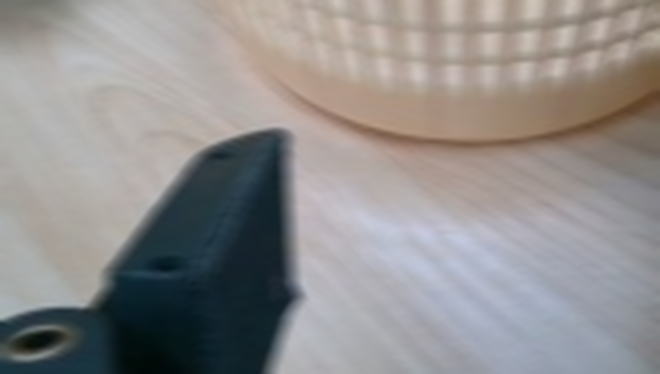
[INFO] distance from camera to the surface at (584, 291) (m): 0.21
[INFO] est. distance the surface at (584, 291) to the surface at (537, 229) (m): 0.02
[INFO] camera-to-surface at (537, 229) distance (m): 0.22
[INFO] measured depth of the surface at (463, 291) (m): 0.21
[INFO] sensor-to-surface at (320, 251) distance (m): 0.22
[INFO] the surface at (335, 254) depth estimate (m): 0.22
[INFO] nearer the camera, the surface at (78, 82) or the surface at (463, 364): surface at (463, 364)
